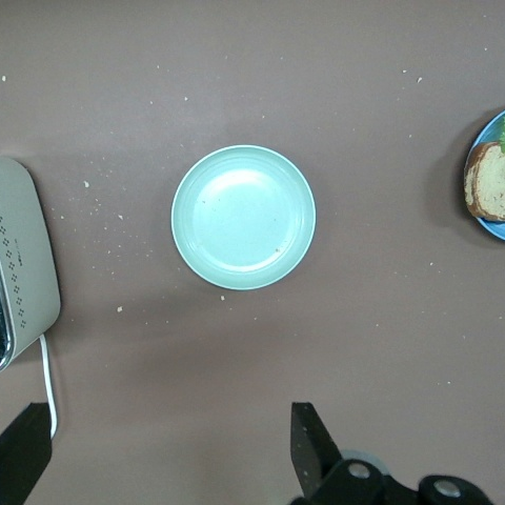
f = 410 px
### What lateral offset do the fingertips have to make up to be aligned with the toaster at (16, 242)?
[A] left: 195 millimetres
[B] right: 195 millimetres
[A]

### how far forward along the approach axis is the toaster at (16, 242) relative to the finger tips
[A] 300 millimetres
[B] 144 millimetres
[A]

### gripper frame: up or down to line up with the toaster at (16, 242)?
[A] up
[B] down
[A]

